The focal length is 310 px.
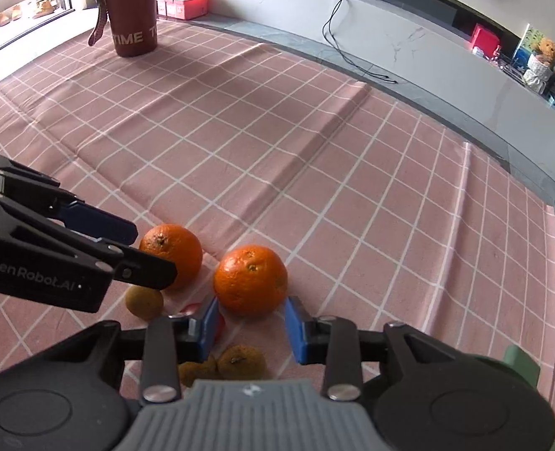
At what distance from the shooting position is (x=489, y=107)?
45.75 inches

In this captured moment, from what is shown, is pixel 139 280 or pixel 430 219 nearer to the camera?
pixel 139 280

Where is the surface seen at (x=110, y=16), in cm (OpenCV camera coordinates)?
(-23.6, -30.7, 33.4)

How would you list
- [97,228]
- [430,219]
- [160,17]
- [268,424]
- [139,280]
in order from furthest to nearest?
[160,17]
[430,219]
[97,228]
[139,280]
[268,424]

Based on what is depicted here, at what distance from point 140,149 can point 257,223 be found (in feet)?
0.453

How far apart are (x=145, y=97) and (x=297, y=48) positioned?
1.266 m

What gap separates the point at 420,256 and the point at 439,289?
0.034 m

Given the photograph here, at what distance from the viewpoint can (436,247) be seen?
0.256 m

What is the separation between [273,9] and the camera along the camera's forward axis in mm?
1383

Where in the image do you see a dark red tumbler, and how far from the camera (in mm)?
[129, 1], 315 mm

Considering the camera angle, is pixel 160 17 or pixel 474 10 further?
pixel 160 17

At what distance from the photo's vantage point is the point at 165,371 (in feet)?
0.208

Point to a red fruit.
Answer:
(220, 323)

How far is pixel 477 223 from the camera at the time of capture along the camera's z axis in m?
0.284

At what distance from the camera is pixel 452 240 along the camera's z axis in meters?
0.261

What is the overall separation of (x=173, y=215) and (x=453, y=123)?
4.433 ft

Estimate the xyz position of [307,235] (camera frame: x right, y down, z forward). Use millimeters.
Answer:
(23, 8, 243)

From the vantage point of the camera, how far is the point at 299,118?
332mm

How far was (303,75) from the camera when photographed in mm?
394
